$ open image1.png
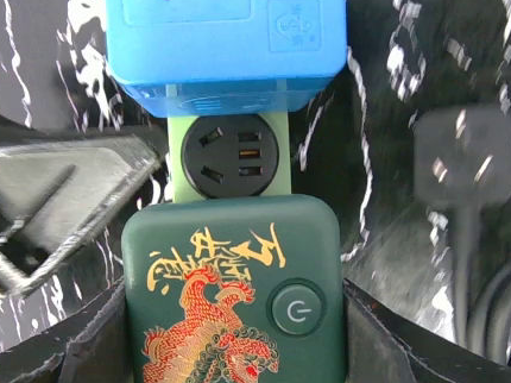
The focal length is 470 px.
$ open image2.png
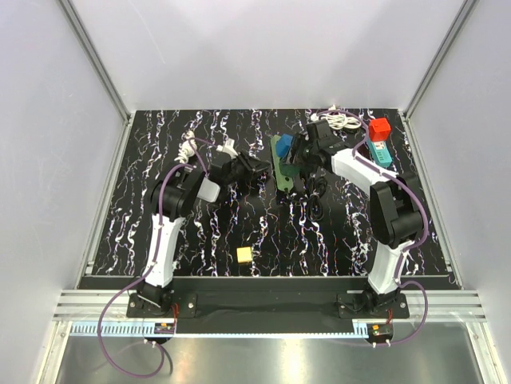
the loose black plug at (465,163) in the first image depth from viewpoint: 19.1 cm
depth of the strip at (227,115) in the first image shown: 16.6 cm
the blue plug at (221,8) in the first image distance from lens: 11.3 cm
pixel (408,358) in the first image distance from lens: 8.2 cm
